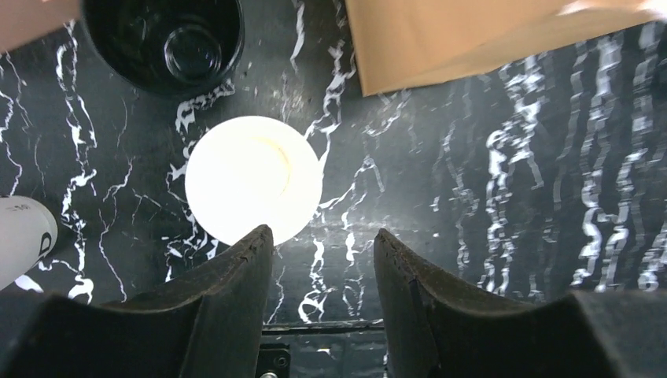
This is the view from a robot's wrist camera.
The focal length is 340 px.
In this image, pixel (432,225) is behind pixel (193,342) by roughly 31 cm.
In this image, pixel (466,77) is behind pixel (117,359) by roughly 31 cm.
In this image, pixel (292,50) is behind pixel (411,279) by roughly 23 cm.
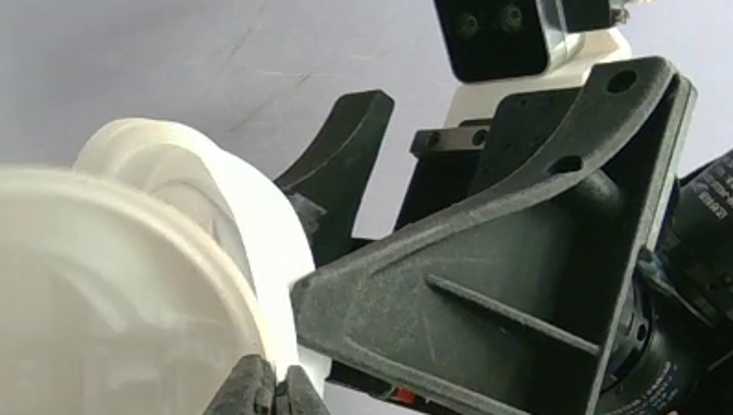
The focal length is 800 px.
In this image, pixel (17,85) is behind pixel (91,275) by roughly 36 cm.
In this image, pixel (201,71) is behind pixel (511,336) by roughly 32 cm.
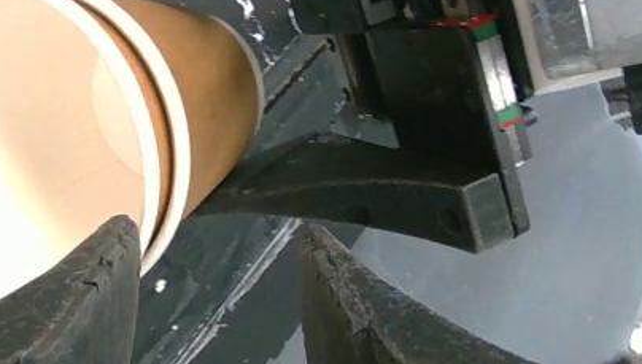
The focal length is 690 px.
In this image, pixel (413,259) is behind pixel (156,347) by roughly 17 cm.
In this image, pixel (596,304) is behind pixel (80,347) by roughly 68 cm.
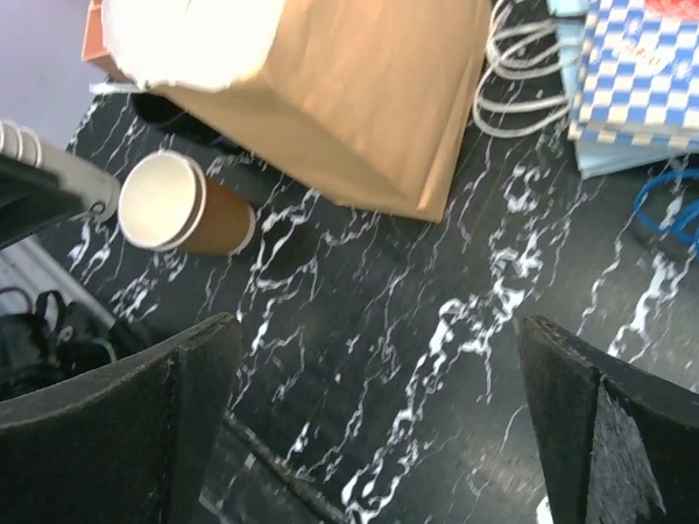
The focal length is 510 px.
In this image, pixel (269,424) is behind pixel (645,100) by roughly 18 cm.
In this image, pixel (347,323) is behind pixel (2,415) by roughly 40 cm.
